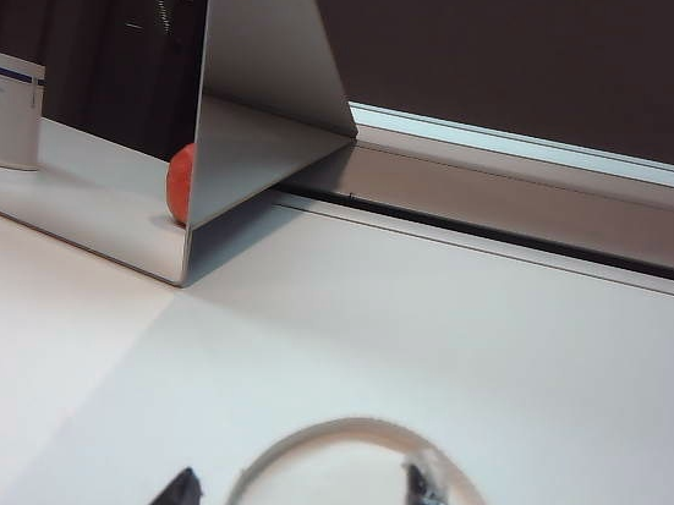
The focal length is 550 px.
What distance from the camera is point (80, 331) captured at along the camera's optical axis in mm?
256

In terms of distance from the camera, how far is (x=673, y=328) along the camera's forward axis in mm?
299

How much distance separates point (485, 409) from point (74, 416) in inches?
6.61

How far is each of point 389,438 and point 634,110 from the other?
1.085ft

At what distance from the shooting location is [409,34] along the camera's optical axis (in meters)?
0.421

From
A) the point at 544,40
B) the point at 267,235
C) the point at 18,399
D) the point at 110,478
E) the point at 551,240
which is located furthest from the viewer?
the point at 544,40

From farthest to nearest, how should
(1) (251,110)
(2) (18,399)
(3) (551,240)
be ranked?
(1) (251,110) → (3) (551,240) → (2) (18,399)

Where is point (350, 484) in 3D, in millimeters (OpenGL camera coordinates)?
(5, -84, -200)

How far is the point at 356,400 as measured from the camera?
238 millimetres

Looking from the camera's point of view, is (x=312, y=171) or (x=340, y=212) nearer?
(x=340, y=212)

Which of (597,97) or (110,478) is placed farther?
(597,97)

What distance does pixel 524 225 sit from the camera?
370 mm

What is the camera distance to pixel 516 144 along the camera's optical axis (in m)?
0.451

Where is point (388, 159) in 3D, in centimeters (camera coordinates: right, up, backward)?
(4.0, 7.2, -43.1)

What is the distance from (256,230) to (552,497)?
210 mm

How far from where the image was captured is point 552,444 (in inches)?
9.03

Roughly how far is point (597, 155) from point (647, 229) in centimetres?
8.9

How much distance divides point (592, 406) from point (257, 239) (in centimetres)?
19.7

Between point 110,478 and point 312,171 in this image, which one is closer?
point 110,478

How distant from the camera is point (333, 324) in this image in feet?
0.902

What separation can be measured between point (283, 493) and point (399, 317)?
114 millimetres

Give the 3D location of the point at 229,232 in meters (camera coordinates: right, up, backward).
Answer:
(-0.063, 0.012, -0.331)

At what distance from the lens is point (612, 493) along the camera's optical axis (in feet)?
0.700
